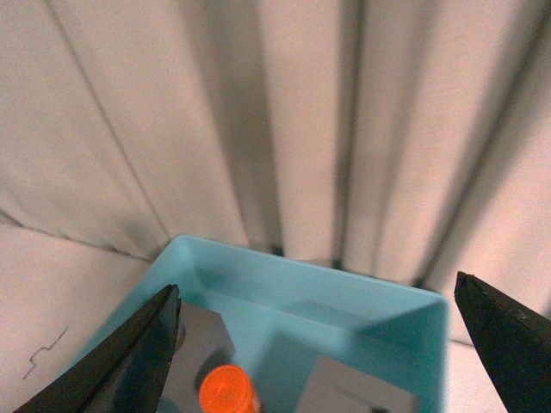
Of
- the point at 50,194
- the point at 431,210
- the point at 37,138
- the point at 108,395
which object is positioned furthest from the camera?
the point at 50,194

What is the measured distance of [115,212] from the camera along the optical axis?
44.4cm

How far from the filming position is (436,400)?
26.7 centimetres

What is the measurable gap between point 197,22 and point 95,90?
0.12 metres

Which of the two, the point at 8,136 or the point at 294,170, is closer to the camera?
the point at 294,170

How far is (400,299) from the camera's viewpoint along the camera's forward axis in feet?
1.06

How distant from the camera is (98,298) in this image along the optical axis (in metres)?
0.48

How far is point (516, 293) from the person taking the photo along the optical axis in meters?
0.29

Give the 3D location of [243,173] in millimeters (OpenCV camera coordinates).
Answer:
(-32, -36, 334)

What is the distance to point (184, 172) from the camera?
33.1 centimetres

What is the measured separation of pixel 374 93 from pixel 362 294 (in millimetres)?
200

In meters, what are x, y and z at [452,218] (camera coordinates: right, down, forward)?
(0.141, 0.006, 0.272)

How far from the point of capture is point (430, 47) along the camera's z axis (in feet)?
0.62

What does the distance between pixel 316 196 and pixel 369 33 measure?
135mm

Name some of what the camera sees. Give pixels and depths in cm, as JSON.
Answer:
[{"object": "orange cylinder", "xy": [226, 390], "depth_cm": 29.0}, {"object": "box", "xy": [344, 298], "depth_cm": 35.8}]

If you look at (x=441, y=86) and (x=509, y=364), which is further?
(x=441, y=86)

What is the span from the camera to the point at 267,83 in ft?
0.79

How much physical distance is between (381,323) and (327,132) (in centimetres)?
22.1
